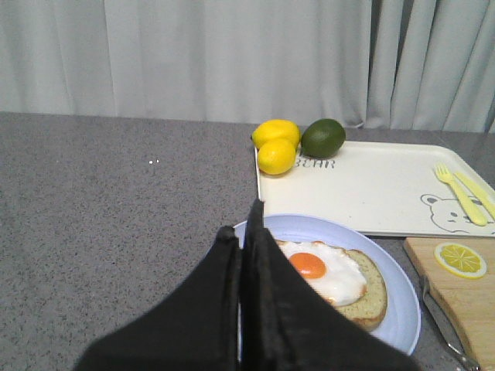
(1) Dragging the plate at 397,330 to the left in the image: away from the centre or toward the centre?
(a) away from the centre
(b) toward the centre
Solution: b
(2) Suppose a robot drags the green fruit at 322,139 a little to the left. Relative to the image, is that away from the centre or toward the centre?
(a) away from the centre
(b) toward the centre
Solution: b
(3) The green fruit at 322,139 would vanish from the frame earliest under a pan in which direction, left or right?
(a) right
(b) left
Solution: b
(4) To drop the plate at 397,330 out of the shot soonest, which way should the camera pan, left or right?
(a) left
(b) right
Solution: a
